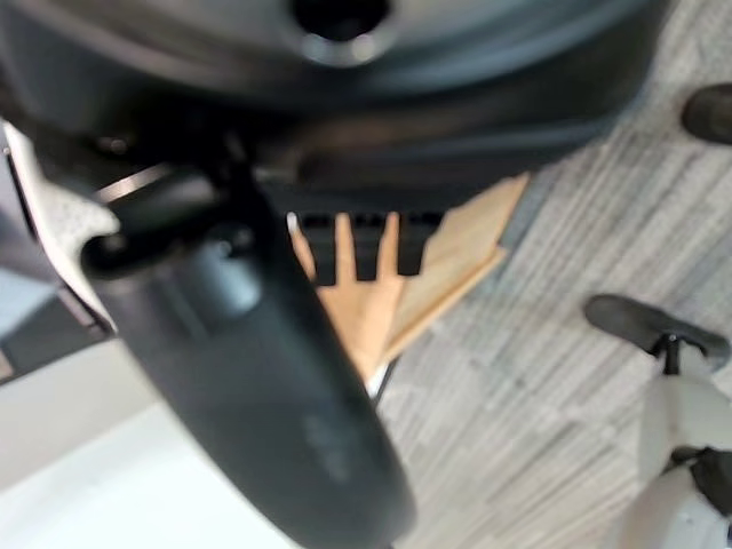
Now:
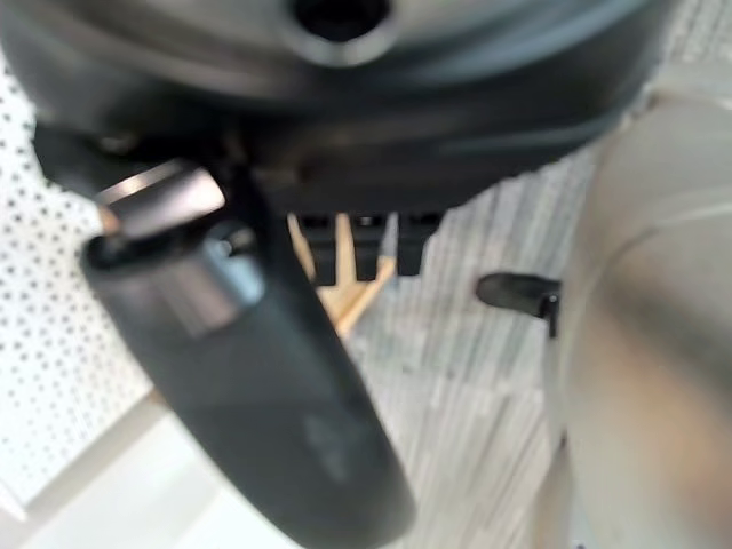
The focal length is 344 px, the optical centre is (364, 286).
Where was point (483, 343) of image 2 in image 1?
[569, 362]
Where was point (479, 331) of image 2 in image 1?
[572, 348]
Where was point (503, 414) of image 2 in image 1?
[562, 438]
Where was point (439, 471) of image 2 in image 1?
[470, 468]
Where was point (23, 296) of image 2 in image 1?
hidden
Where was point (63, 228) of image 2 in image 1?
hidden
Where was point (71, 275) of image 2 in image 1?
hidden
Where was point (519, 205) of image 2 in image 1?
[673, 231]
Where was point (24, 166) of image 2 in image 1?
hidden
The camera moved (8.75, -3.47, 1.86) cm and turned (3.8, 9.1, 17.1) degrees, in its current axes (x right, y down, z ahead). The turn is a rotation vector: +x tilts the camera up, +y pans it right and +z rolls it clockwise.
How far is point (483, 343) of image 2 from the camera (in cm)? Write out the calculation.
Same point in image 1: (569, 362)
Lens distortion: small
Corrected for the turn = (569, 362) rotated by (-3.8, -9.1, -17.1) degrees = (518, 327)
Shift in x = 518 − 483 = 35 px
Pixels from centre = 518 − 364 = 154 px
Depth = (focal length × move right − pixels from centre × move ahead) ÷ shift = (344 × 8.75 − 154 × 1.86) ÷ 35 = (3010 − 286.44) ÷ 35 = 2723.56 ÷ 35 = 77.8 cm
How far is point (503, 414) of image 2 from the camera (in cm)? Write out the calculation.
Same point in image 1: (562, 438)
Lens distortion: small
Corrected for the turn = (562, 438) rotated by (-3.8, -9.1, -17.1) degrees = (535, 398)
Shift in x = 535 − 503 = 32 px
Pixels from centre = 535 − 364 = 171 px
Depth = (focal length × move right − pixels from centre × move ahead) ÷ shift = (344 × 8.75 − 171 × 1.86) ÷ 32 = (3010 − 318.06) ÷ 32 = 2691.94 ÷ 32 = 84.1 cm
